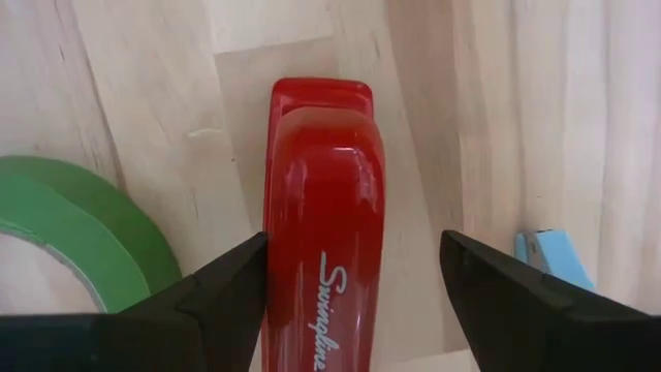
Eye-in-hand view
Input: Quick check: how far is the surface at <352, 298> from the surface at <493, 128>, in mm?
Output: 96mm
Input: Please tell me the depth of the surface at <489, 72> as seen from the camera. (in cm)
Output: 13.1cm
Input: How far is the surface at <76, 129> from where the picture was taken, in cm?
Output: 12.9cm
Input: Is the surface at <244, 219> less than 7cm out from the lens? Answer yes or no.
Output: no
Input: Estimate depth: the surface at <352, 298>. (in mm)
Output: 86mm
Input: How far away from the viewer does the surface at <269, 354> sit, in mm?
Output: 97mm
